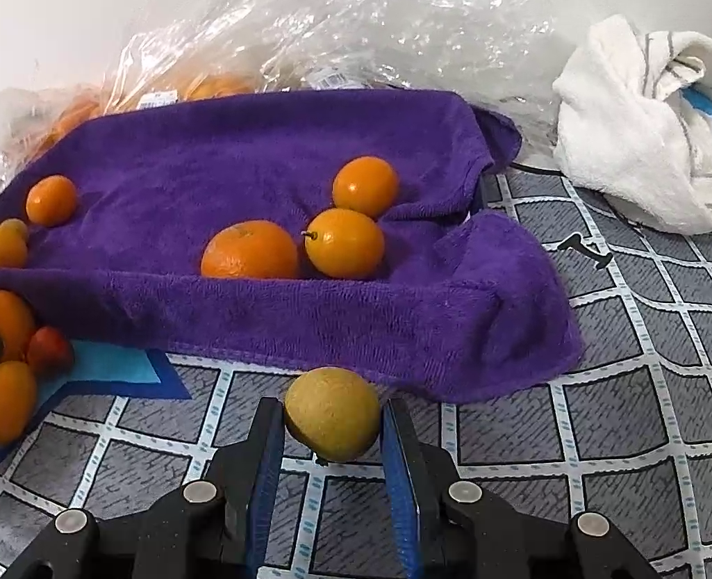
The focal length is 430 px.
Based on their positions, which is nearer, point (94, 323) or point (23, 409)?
point (23, 409)

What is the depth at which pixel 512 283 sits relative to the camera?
136 millimetres

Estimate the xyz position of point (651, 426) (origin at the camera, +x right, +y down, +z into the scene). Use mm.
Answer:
(108, 48, 123)

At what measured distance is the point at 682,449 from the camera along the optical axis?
11.4 centimetres

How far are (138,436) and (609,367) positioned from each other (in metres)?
0.18

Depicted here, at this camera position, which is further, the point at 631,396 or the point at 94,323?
the point at 94,323

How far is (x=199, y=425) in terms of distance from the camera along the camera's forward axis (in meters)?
0.15

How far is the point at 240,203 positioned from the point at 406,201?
9.6cm

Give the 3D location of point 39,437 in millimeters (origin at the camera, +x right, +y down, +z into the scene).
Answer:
(-134, 63, 138)

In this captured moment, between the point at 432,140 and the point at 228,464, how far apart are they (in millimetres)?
245

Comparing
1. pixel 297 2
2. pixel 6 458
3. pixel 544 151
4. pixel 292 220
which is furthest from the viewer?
pixel 297 2

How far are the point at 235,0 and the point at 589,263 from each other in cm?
38.3

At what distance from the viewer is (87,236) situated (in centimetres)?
23.3

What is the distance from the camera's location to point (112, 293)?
155 mm

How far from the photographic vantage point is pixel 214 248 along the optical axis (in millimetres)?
169

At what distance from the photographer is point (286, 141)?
29.8 cm

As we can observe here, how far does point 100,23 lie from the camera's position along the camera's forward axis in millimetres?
364

